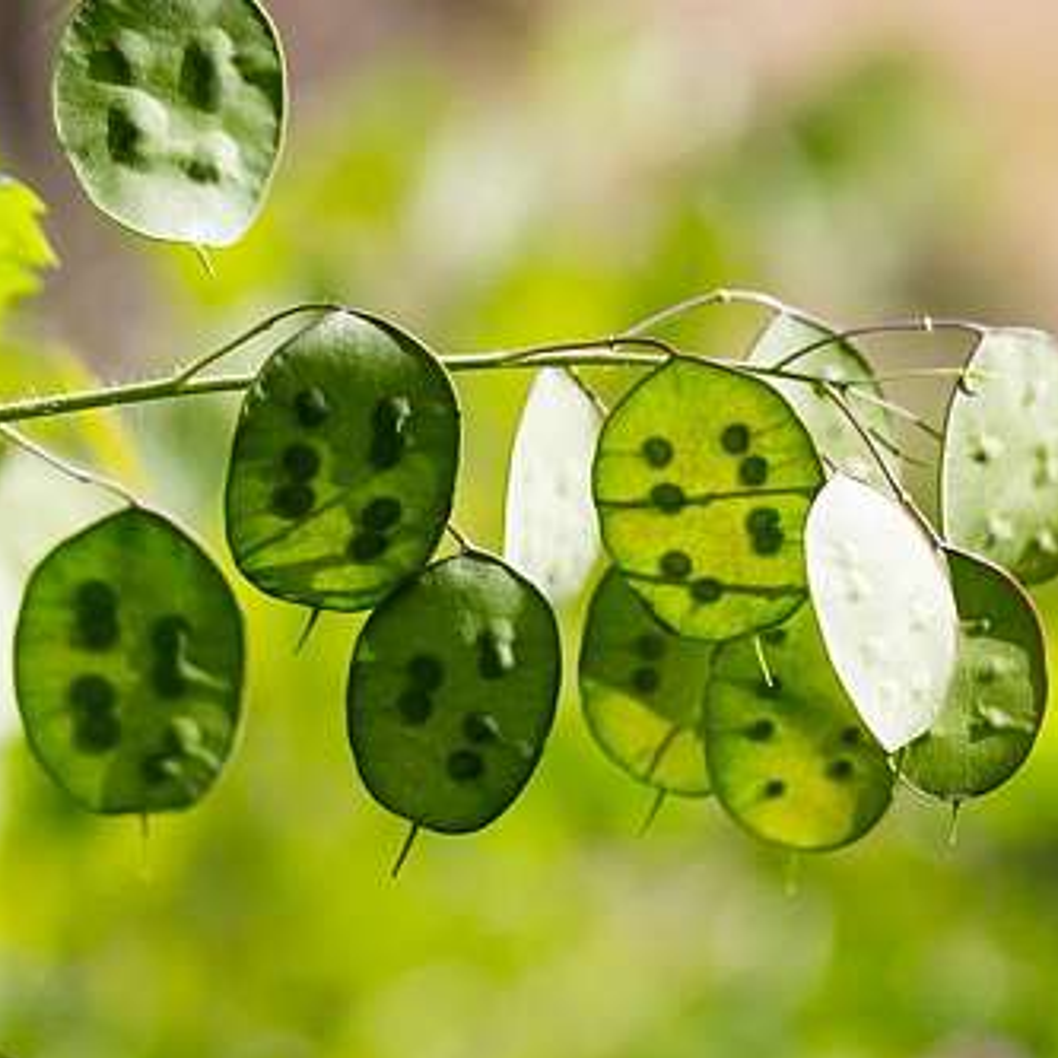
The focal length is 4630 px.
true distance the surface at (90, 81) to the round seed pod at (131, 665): 3.0 inches
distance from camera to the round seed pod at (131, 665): 23.6 inches
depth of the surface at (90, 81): 22.6 inches
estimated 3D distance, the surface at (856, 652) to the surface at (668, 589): 1.5 inches
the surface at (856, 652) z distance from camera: 22.0 inches
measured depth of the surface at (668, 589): 23.2 inches
